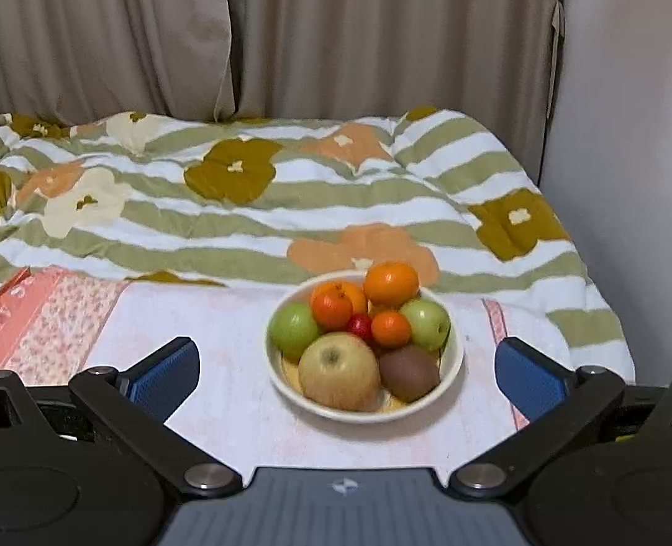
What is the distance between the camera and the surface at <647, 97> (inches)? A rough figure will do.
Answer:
33 in
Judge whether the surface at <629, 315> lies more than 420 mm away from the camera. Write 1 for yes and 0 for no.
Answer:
1
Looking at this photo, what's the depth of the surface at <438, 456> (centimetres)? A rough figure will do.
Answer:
39 cm
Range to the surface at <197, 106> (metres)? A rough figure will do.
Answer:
1.35 m
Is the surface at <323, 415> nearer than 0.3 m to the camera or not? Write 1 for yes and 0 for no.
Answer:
0
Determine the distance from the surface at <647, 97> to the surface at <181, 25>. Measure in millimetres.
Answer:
1274 mm
